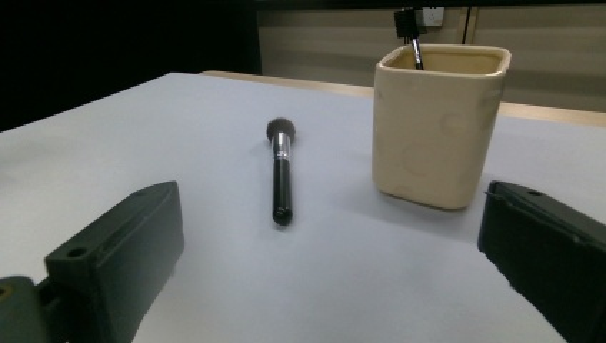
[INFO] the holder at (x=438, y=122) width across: 3 inches.
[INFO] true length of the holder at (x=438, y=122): 5 inches.
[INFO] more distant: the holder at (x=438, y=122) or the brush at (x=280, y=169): The brush.
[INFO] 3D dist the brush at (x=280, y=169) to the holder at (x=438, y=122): 6 inches.
